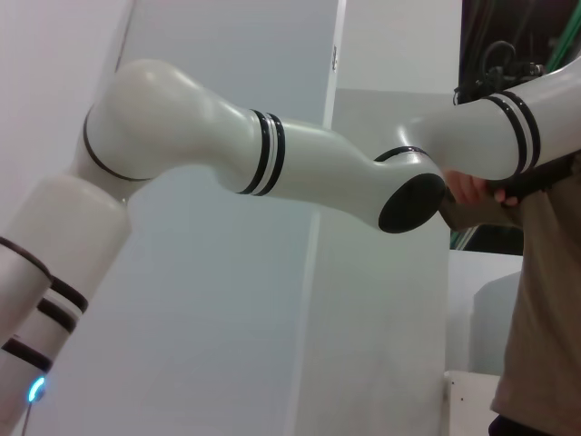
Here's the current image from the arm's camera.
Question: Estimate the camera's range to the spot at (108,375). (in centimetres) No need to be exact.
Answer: Estimated at 82cm.

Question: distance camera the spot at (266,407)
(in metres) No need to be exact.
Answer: Roughly 0.79m.

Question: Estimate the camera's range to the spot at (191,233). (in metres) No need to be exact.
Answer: That's 0.88m.

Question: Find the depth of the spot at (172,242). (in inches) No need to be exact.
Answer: About 34in.

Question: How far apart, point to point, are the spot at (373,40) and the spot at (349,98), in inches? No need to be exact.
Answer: About 11in, straight-line.

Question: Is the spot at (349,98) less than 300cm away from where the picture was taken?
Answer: Yes

